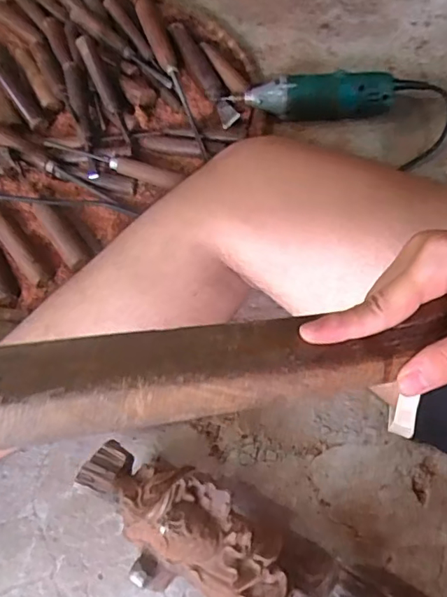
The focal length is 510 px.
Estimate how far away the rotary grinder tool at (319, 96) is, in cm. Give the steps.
Edge pixels: (222, 100), (395, 92)
Actual size across the view ≈ 21.7 cm
Size in pixels = √((395 − 222)² + (100 − 92)²) = 173 px
Distance from the camera = focal length × actual size / size in pixels = 510 × 21.7 / 173 = 64.0 cm
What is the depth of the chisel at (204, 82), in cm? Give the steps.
Edge pixels: (173, 22), (234, 124)
Actual size across the view ≈ 15.5 cm
Size in pixels = √((234 − 173)² + (124 − 22)²) = 119 px
Distance from the camera = focal length × actual size / size in pixels = 510 × 15.5 / 119 = 66.4 cm
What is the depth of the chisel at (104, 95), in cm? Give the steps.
Edge pixels: (81, 35), (130, 145)
Actual size across the view ≈ 15.0 cm
Size in pixels = √((130 − 81)² + (145 − 35)²) = 120 px
Distance from the camera = focal length × actual size / size in pixels = 510 × 15.0 / 120 = 63.8 cm
